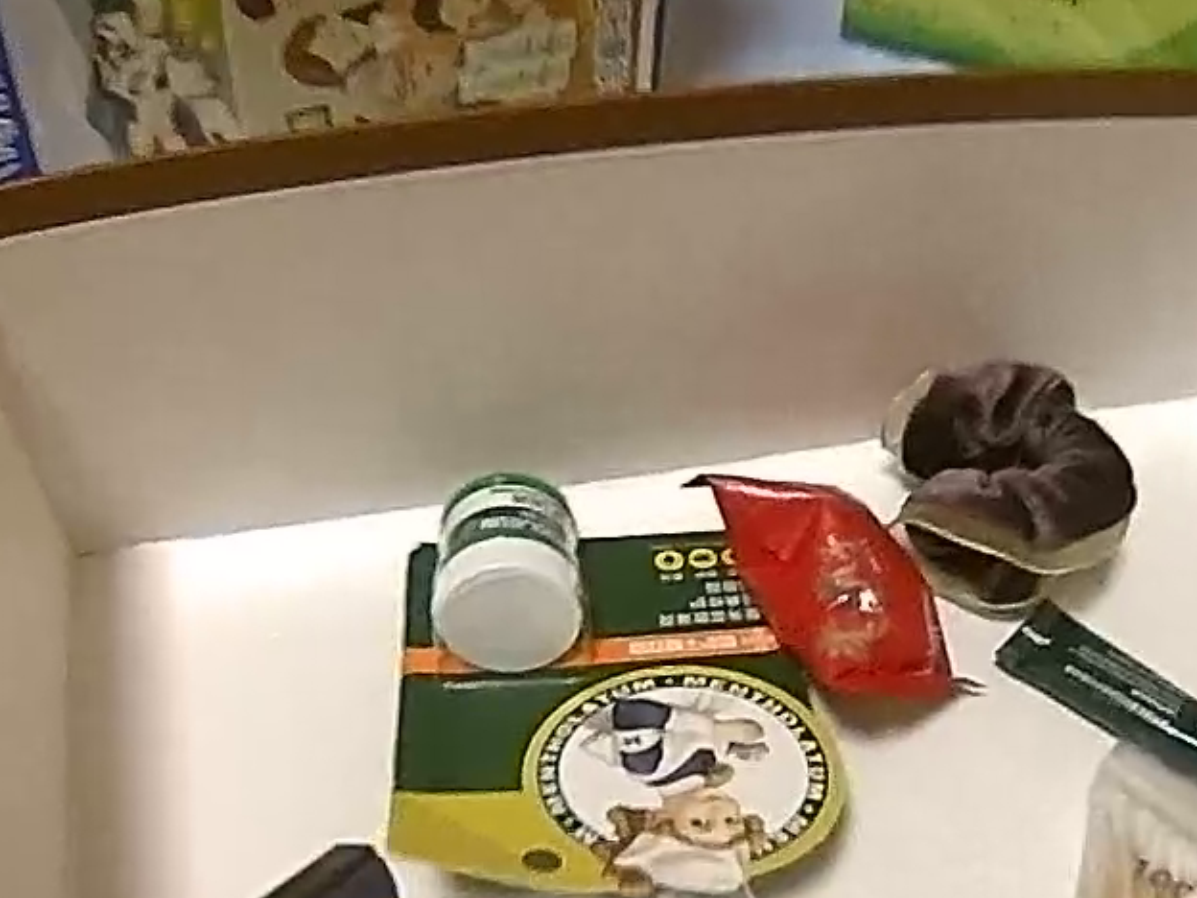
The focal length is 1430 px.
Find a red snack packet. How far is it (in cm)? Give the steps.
Position in the image: (820, 559)
Edge pixels: (774, 482), (906, 698)
Span in the image = sqrt((906 - 774)^2 + (698 - 482)^2) = 253 px
Real span ≈ 5.5 cm
Depth = focal length * real span / span in the image = 1430 * 5.5 / 253 = 31.1 cm
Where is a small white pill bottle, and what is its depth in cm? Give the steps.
Position in the image: (511, 542)
Edge pixels: (508, 472), (508, 670)
Span in the image = 670 - 472 = 198 px
Real span ≈ 4.3 cm
Depth = focal length * real span / span in the image = 1430 * 4.3 / 198 = 31.1 cm
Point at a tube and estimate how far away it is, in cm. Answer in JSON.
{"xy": [1054, 655], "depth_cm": 33.4}
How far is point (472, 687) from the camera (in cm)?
30.1
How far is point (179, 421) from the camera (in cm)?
29.5
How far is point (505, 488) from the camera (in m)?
0.310
